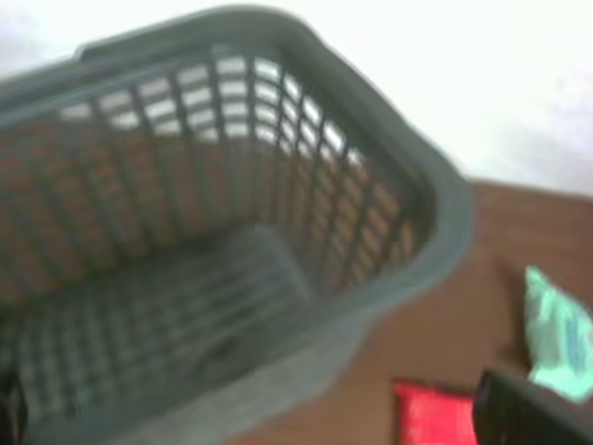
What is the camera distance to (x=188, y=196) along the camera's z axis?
503 mm

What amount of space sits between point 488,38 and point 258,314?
1.258 ft

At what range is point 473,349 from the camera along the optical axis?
0.497 meters

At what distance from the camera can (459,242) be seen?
24.2 centimetres

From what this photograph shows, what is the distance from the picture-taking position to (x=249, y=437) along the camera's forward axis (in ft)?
1.432

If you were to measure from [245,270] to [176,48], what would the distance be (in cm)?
25.7

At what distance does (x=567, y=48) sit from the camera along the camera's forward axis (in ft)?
1.625

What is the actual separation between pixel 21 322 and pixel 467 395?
18.81 inches

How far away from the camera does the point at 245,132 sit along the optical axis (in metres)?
0.427

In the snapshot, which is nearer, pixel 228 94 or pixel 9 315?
pixel 228 94

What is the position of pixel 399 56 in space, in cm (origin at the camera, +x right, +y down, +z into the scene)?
(11.7, -19.2, 53.9)

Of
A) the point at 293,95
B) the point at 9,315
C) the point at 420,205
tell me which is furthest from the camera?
the point at 9,315

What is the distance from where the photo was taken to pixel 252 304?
493 millimetres

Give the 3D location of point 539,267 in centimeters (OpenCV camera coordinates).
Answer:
(28.4, 5.4, 56.3)

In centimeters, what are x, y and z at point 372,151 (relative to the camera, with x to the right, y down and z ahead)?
(4.8, -4.5, 29.9)

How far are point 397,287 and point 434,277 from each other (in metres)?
0.020

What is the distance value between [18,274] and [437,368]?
45.7cm

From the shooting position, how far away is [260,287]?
1.657ft

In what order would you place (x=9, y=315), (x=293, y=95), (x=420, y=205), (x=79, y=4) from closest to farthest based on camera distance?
1. (x=420, y=205)
2. (x=293, y=95)
3. (x=9, y=315)
4. (x=79, y=4)

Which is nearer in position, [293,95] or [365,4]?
[293,95]

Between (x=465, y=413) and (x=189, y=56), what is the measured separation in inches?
15.57

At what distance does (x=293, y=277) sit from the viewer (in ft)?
1.679

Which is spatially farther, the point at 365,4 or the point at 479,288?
the point at 479,288
